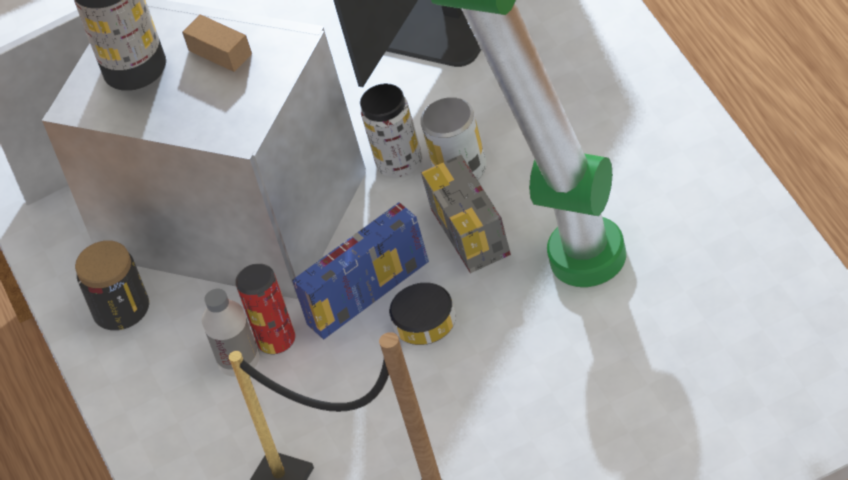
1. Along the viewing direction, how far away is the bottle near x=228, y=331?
Around 3.96 meters.
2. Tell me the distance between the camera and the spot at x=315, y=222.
I'd estimate 4.10 meters.
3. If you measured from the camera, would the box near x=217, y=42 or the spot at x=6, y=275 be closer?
Pretty sure it's the box near x=217, y=42.
